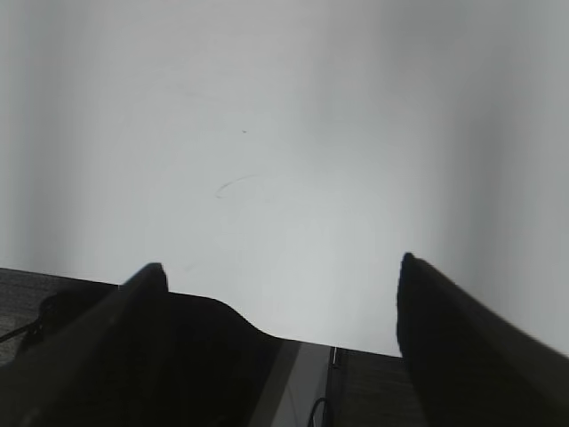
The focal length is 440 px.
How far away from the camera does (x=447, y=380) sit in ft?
0.309

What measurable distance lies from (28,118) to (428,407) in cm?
39.3

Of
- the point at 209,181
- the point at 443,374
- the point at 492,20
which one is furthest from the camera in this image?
the point at 209,181

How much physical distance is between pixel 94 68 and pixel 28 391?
0.347m

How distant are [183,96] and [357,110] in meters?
0.139

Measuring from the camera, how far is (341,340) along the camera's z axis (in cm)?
34.9

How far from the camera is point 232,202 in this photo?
13.92 inches

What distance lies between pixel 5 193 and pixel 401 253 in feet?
1.127

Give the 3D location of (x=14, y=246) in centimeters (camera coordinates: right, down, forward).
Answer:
(-24.3, 4.4, 39.3)

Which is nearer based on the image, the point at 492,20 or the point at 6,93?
the point at 492,20

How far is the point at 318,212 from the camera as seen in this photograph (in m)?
0.342

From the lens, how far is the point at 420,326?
0.109 meters

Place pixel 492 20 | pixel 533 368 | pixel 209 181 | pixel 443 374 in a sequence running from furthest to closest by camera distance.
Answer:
pixel 209 181 → pixel 492 20 → pixel 443 374 → pixel 533 368

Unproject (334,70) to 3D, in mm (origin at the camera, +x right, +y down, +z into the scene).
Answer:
(36, -95, 329)

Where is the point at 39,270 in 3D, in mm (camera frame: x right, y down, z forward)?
(-219, 65, 391)

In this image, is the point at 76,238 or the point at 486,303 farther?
the point at 76,238

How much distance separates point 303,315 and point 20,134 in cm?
28.8

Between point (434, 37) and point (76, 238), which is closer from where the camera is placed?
point (434, 37)

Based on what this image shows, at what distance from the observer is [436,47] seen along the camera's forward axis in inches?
12.41

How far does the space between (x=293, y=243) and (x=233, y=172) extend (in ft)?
0.246

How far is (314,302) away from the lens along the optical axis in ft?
1.147

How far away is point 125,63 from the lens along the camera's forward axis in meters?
0.358

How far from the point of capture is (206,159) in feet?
1.161
